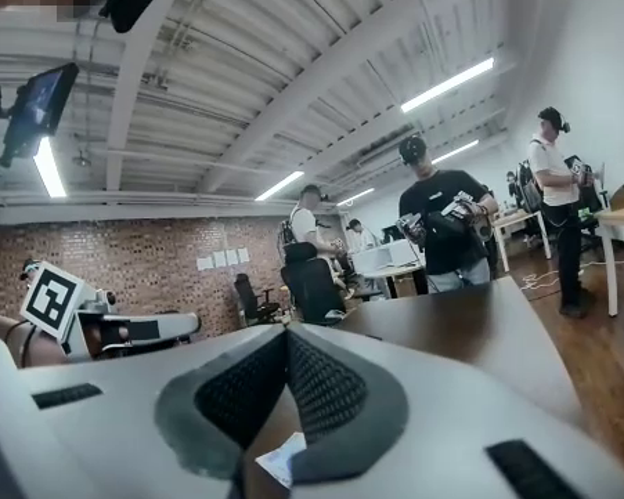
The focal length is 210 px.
Prompt: Roughly how far is the spot at 383,147 from the spot at 385,272 in the actual scene? No need to be exact. Write numbers in words.
Response: two hundred eighty-four centimetres

Prompt: Roughly how far is the spot at 126,259 from the spot at 345,71 in the actual scene? No need to be exact. Write numbers in words.
Response: three hundred eighty-seven centimetres

Prompt: Roughly how far is the spot at 186,67 from the spot at 356,148 in the actual scene? No need to be exact. Write numbers in words.
Response: two hundred seventy-nine centimetres

Prompt: So which is further, the spot at 126,259 or the spot at 432,337?
Response: the spot at 126,259

